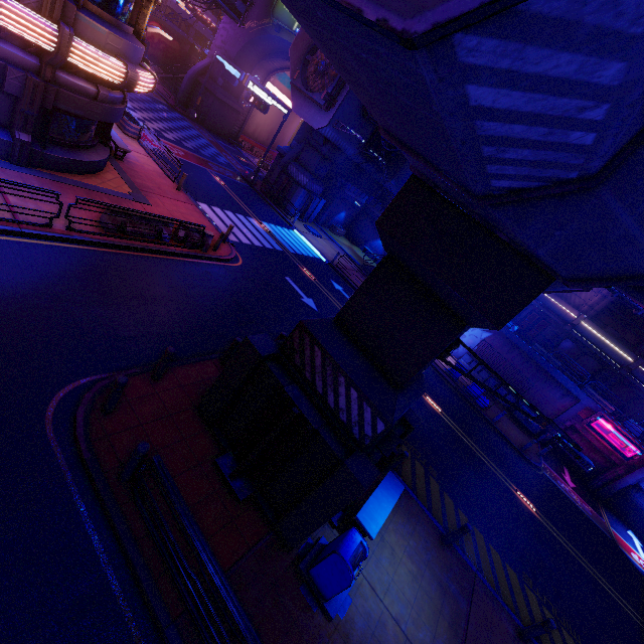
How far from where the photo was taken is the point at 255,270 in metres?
17.3

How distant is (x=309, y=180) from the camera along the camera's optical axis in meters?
29.5

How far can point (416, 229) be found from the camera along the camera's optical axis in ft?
19.1

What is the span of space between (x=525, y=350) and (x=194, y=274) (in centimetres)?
2470

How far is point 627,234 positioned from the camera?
3.72 metres

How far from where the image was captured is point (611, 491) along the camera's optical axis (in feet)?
75.6

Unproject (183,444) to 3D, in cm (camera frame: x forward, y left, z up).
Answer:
(743, 319, -282)

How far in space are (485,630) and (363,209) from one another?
121 feet

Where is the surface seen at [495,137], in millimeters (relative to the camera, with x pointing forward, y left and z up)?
(2381, -1283, 1365)

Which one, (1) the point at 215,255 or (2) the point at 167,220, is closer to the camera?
(2) the point at 167,220

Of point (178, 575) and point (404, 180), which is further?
point (404, 180)

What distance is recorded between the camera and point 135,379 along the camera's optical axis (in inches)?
312

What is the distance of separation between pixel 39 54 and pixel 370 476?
626 inches

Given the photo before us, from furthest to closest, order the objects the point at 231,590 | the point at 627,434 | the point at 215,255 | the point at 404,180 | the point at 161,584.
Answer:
the point at 404,180, the point at 627,434, the point at 215,255, the point at 161,584, the point at 231,590

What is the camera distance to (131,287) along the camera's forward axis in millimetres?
10562

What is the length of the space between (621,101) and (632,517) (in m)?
33.3

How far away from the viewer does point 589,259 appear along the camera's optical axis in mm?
4137

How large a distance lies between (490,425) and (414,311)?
61.6 feet

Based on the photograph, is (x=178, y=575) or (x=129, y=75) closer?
(x=178, y=575)

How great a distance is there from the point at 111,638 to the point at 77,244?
1050cm

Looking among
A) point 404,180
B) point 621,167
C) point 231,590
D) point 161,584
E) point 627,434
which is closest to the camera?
point 621,167

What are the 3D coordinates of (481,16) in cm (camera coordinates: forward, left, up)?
(128, -63, 121)

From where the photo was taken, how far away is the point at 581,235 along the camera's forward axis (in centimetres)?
389
